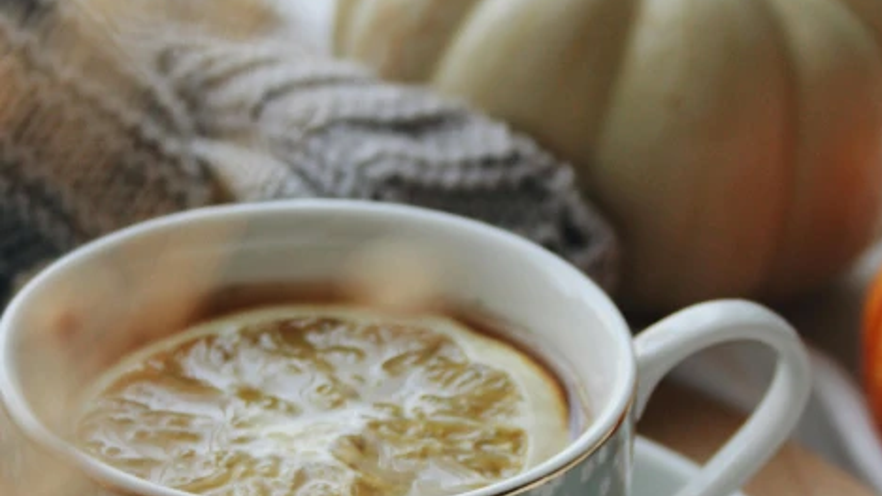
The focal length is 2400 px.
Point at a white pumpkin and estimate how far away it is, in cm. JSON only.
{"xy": [675, 21], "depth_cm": 41.6}
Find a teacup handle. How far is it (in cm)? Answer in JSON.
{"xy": [741, 444], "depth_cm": 33.6}
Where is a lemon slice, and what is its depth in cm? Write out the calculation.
Position in the image: (326, 408)
Opposite edges: (81, 412), (568, 408)
Apparent span = sqrt((568 - 81)^2 + (412 - 408)^2) = 487 px
Real span ≈ 6.4 cm
Depth = focal length * real span / apparent span = 2400 * 6.4 / 487 = 31.5 cm
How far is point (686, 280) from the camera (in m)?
0.44
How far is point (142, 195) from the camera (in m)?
0.40
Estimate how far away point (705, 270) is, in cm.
43.6
